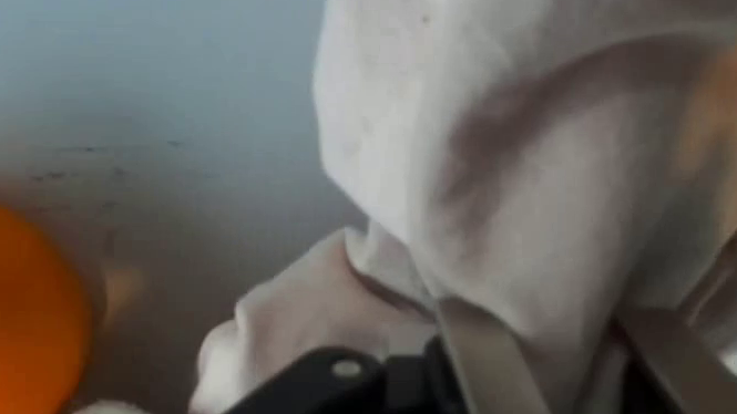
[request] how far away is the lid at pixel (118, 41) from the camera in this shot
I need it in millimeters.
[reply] 200 millimeters or so.
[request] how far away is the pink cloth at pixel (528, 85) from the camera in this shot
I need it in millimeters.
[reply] 113 millimeters or so.
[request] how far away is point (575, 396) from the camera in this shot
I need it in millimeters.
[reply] 126 millimeters or so.
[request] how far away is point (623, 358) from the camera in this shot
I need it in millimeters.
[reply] 125 millimeters or so.
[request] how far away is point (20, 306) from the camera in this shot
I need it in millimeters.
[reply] 188 millimeters or so.
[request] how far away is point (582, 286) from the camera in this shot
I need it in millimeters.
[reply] 118 millimeters or so.
